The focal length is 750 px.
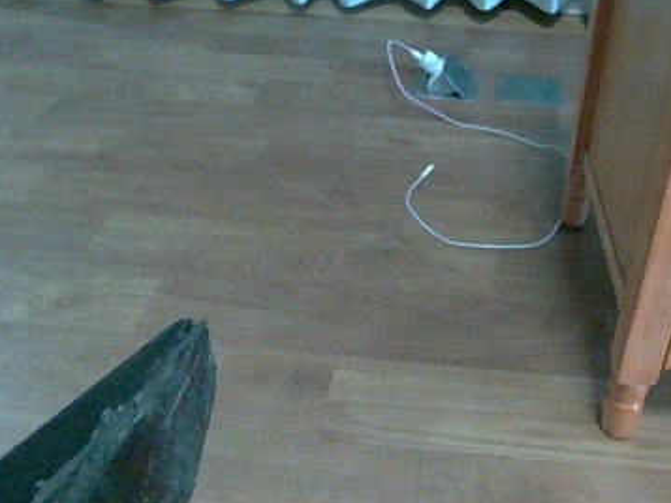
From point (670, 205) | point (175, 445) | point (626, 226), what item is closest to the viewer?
point (175, 445)

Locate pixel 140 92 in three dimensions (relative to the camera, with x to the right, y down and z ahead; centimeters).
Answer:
(-34.0, -28.1, 135.5)

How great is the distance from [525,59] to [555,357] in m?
0.810

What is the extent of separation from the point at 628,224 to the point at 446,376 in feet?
0.861

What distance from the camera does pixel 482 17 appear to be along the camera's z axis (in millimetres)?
1611

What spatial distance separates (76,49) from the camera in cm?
150.6

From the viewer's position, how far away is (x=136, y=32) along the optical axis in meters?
1.572

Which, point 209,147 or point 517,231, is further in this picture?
point 209,147

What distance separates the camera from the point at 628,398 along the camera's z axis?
68.2 centimetres

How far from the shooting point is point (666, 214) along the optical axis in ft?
1.762

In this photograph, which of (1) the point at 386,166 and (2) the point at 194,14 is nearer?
(1) the point at 386,166

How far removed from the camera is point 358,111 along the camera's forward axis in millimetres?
1282

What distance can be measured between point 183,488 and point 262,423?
69.7 cm

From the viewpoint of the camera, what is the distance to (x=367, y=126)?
4.066 feet

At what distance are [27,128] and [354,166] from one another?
0.536 meters

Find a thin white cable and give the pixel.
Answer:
(470,244)

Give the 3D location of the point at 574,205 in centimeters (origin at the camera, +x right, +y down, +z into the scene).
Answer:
(32.3, -6.2, 98.3)

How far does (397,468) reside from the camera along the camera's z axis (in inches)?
28.35
